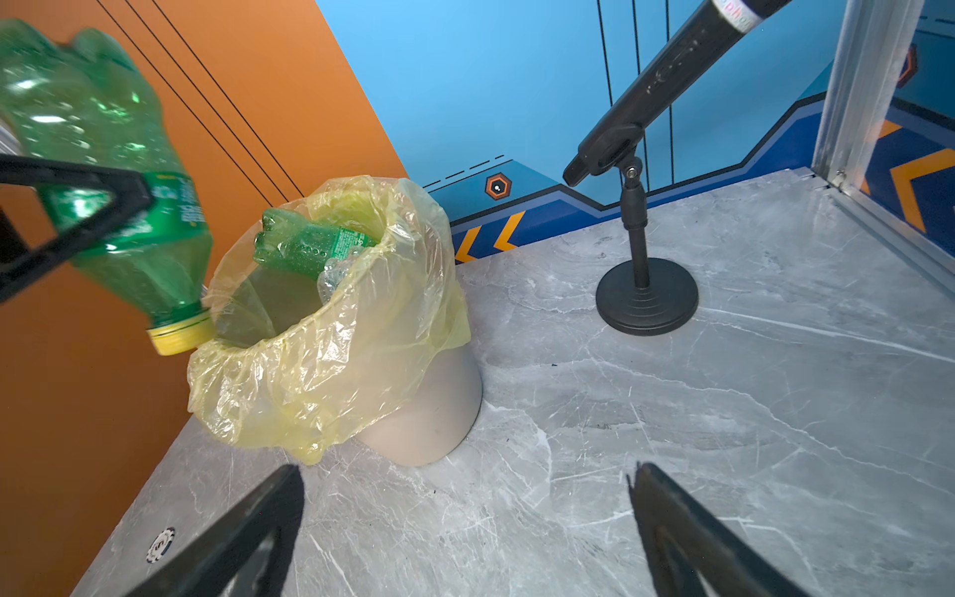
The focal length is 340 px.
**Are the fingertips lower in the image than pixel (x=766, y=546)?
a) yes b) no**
b) no

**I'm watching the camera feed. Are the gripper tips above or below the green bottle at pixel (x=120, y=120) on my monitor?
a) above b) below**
b) below

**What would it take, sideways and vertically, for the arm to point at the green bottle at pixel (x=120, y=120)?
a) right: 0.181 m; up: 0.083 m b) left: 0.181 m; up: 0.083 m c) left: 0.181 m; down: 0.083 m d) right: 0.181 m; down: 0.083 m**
b) left: 0.181 m; up: 0.083 m

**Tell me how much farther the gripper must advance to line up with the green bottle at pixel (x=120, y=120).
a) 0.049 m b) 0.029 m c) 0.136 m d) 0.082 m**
c) 0.136 m

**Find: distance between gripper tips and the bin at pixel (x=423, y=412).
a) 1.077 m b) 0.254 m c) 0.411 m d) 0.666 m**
b) 0.254 m

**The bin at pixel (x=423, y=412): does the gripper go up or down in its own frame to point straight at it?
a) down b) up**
a) down

